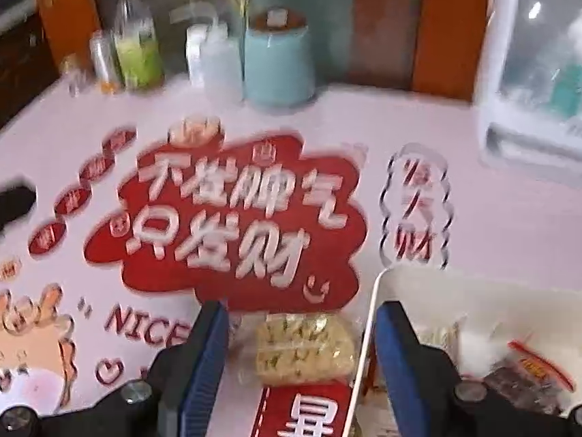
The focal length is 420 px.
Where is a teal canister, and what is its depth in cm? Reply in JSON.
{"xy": [279, 63], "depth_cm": 57.9}
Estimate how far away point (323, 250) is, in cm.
44.7
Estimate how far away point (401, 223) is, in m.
0.472
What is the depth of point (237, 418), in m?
0.321
